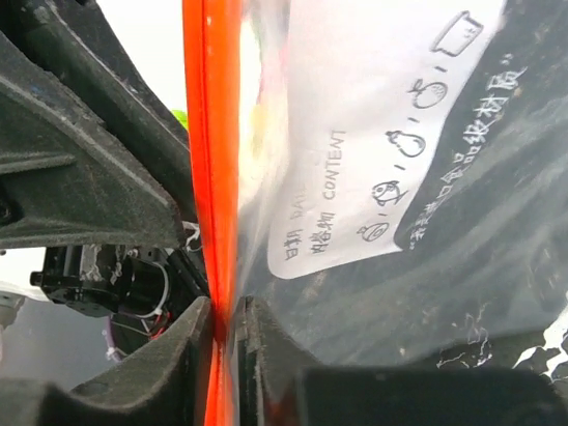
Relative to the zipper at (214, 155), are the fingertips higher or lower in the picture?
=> The fingertips are lower in the picture.
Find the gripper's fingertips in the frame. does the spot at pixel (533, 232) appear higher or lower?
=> In the frame, the spot at pixel (533, 232) appears higher than the gripper's fingertips.
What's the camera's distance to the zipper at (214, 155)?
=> The zipper at (214, 155) sits about 10.6cm away.
